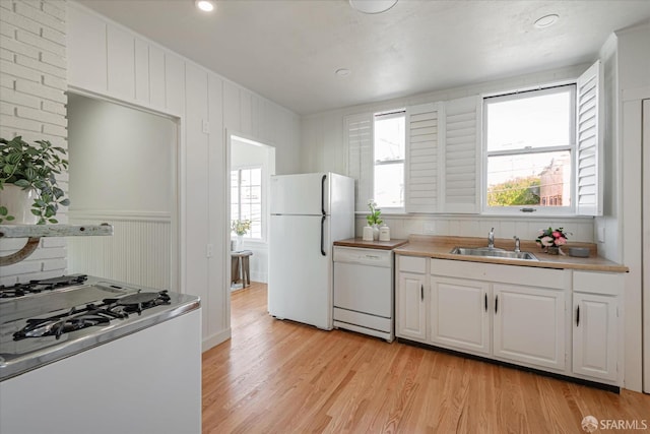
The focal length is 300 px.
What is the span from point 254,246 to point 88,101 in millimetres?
3020

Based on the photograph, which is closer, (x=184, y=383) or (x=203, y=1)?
(x=184, y=383)

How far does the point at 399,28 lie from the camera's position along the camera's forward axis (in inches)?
85.5

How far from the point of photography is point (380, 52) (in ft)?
8.21

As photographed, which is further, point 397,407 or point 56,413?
point 397,407

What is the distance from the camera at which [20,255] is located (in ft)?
3.57

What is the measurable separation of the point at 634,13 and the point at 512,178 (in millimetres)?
1423

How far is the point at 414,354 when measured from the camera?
2.73 m

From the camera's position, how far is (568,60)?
8.63 feet

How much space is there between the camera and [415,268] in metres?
2.82

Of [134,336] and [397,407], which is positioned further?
[397,407]

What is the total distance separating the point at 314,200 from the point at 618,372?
107 inches

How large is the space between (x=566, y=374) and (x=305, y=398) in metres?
1.93

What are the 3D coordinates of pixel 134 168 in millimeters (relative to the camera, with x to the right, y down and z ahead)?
(-1998, -511, 3195)

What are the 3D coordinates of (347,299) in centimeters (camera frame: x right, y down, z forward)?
(24, 87, 320)

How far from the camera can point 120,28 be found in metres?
2.12

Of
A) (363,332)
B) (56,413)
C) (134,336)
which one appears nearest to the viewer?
(56,413)

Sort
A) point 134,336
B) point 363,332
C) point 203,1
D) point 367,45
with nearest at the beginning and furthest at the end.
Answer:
point 134,336
point 203,1
point 367,45
point 363,332

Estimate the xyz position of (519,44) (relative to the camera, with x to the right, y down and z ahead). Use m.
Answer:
(1.51, -1.34, 2.37)

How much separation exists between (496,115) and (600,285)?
1810 millimetres

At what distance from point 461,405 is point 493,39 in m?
2.62

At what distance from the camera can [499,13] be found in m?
2.00

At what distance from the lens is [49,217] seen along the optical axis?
3.94ft
